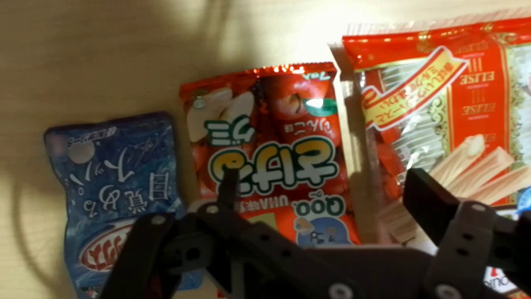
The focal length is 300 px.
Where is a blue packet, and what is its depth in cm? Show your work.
Pixel: (120, 174)
Endpoints: (66, 214), (180, 197)
Size in the image = √((180 - 66)² + (214 - 197)²) = 115 px
True size ≈ 7.5 cm
Depth = focal length · true size / size in the image = 300 · 7.5 / 115 = 19.6 cm
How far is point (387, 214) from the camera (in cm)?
19.7
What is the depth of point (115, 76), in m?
0.20
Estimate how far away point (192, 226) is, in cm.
11.4
